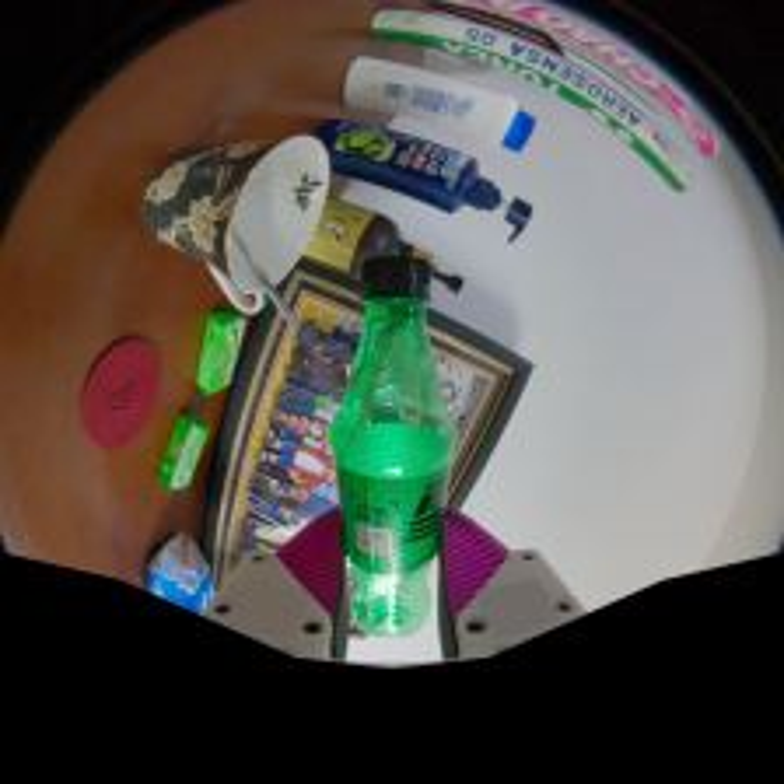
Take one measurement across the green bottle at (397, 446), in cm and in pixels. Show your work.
Physical size ≈ 4.4 cm
Opposite edges: (334, 446), (453, 446)
Size in pixels = 453 - 334 = 119 px
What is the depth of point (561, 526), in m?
0.506
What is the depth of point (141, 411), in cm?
19.2
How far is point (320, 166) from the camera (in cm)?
14.4
